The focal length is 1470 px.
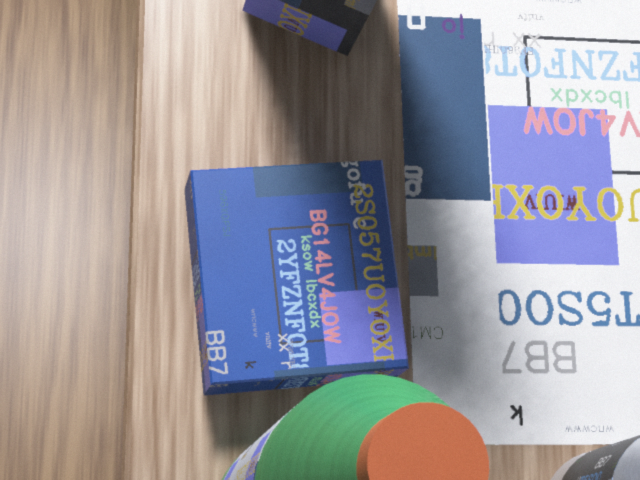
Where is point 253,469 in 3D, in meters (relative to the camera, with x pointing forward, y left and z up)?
(0.428, 0.019, -0.067)

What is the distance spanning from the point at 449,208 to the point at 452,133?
0.031m

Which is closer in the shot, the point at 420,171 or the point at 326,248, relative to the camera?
the point at 326,248

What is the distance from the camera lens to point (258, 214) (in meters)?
0.536

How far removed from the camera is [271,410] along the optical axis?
54.5 cm

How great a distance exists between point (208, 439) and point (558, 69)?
209 millimetres

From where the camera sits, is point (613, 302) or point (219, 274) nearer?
point (219, 274)

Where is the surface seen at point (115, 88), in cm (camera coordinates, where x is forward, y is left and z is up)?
(132.4, 18.5, 13.7)

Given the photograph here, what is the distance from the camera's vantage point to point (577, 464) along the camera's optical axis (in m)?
0.536

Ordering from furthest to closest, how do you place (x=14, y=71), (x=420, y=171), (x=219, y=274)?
1. (x=14, y=71)
2. (x=420, y=171)
3. (x=219, y=274)

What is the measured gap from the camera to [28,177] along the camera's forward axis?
129.0 centimetres

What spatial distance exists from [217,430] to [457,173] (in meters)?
0.140

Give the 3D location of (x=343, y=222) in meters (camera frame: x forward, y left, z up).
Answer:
(0.541, -0.009, 0.006)

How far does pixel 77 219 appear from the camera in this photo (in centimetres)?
128.8

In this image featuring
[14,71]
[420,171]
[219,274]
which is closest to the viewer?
[219,274]

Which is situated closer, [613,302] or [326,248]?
[326,248]

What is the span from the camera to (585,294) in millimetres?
579

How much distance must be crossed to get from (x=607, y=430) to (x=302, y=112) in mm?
171

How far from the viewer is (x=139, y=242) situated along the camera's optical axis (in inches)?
21.75

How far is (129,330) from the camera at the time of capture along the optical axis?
545 mm

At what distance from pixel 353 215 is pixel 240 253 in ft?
0.147

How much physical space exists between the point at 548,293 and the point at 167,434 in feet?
0.521

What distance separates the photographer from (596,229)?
58.6cm
